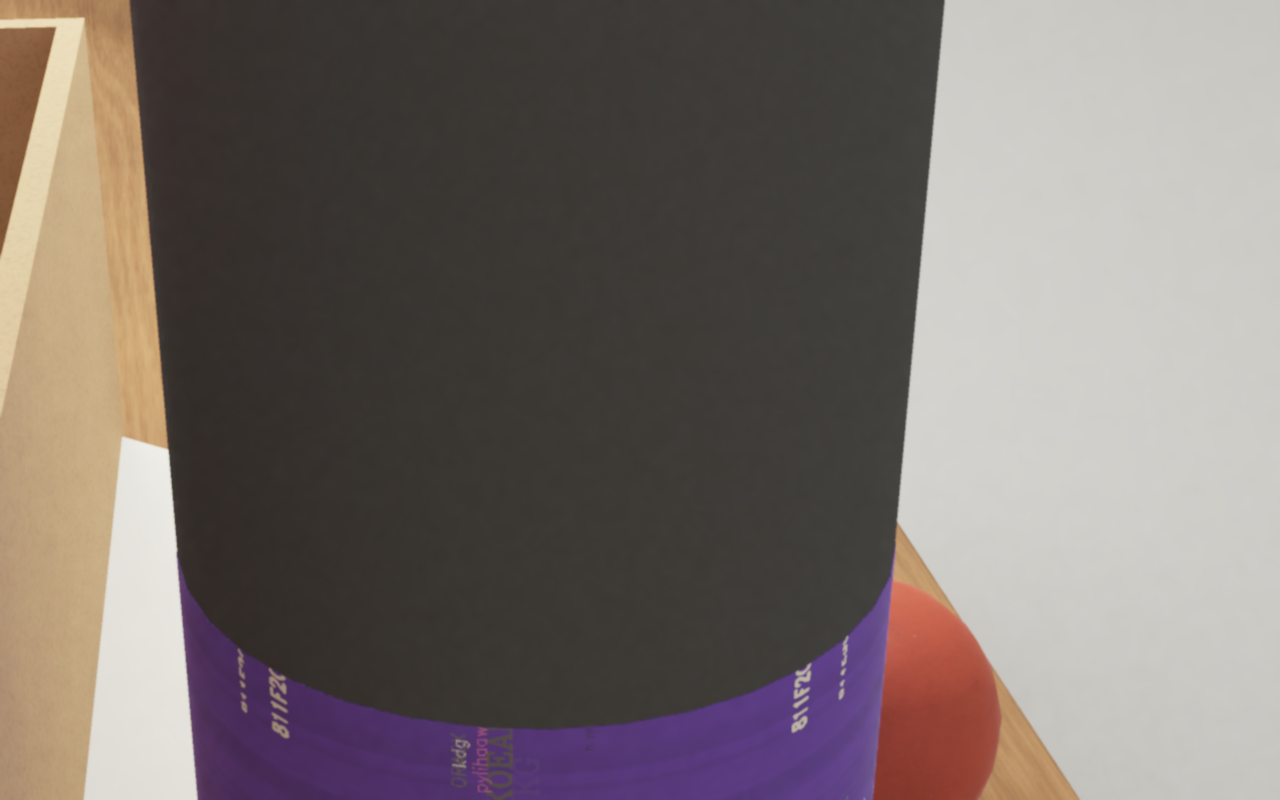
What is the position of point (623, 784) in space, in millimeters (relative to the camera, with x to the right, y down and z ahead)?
(-2, 42, 239)

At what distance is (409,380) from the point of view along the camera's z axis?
0.216 m

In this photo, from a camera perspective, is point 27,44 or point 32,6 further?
point 32,6

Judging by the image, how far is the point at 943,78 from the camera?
298.9 centimetres

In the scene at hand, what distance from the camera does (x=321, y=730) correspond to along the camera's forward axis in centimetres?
24.1

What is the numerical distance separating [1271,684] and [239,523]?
1606 millimetres

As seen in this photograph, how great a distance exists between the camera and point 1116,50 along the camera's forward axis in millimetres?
3112

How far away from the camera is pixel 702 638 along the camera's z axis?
0.766 ft

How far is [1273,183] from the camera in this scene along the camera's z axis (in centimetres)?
267.8

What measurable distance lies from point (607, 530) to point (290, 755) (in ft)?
0.163

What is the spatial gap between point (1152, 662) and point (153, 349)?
1250mm

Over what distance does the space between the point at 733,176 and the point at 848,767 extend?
3.38 inches

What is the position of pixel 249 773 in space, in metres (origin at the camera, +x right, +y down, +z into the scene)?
(-0.045, 0.043, 0.253)

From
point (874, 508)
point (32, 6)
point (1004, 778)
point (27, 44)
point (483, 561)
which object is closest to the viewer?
point (483, 561)

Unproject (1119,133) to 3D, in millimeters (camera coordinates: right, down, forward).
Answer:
(614, -341, 2818)

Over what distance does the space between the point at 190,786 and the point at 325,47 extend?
0.985 ft

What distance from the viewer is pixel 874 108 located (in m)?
0.219

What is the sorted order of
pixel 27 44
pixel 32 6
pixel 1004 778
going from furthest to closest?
pixel 32 6, pixel 27 44, pixel 1004 778

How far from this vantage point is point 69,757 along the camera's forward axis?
1.459ft

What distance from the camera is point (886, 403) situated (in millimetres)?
242

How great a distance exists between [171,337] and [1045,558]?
170.9cm

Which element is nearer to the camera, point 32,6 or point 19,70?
point 19,70
